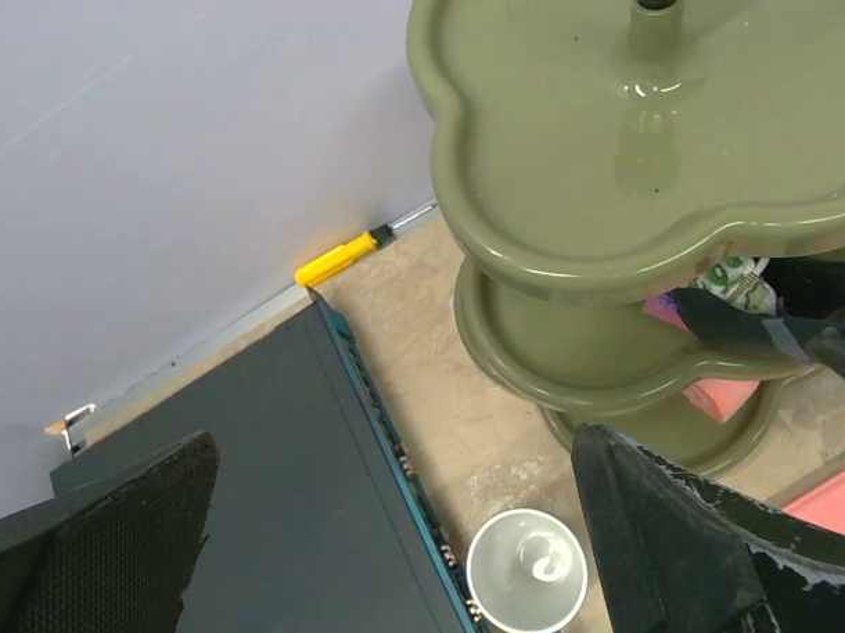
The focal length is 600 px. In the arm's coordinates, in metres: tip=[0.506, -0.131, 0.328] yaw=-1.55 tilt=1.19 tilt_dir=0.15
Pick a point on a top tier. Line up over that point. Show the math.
Top tier: pixel (678, 137)
Where the gripper would land: (558, 511)
Gap right in the picture ≈ 0.081 m
Gap up in the picture ≈ 0.111 m
Picture right, in the arm's axes = (cos(yaw), sin(yaw)) = (cos(-1.55), sin(-1.55)) = (0.021, -1.000)
Picture up, in the arm's axes = (-sin(yaw), cos(yaw)) = (1.000, 0.021)
Move = gap right · picture right + gap up · picture up = 0.081 · (0.021, -1.000) + 0.111 · (1.000, 0.021) = (0.113, -0.079) m
Target = tip + move = (0.506, -0.131) + (0.113, -0.079) = (0.619, -0.210) m
Distance to move = √(0.113² + (-0.079)²) = 0.138 m
Lined up to begin with (within 0.02 m)? 0.138 ≥ 0.02, so no
